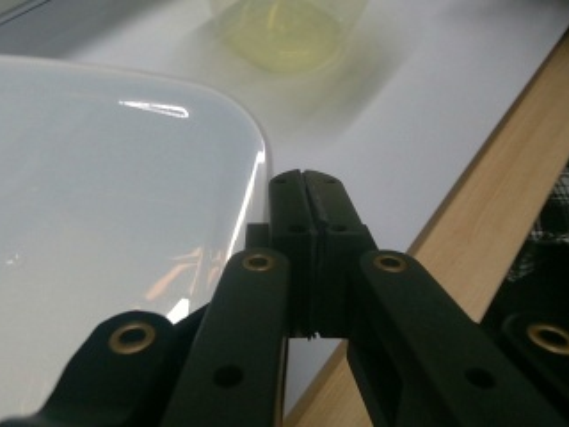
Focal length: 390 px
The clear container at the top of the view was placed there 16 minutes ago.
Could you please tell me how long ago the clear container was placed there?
16 minutes ago
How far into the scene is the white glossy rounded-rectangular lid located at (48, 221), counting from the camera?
16.1 centimetres.
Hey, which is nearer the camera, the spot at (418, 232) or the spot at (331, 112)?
The spot at (418, 232).
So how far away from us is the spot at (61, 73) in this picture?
18.1 centimetres.
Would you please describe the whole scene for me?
A black gripper with its fingers closed points forward over a white surface with a light wood-look strip along its right side. On the left is a glossy white item with a rounded corner, and at the top is part of a clear container that looks pale yellow at the bottom. Something dark with a patterned area is visible at the right edge.
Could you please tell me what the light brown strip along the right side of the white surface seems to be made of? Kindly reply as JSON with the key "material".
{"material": "wood"}
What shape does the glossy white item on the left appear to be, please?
Rectangular with rounded corners
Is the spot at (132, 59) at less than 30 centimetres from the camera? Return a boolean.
True
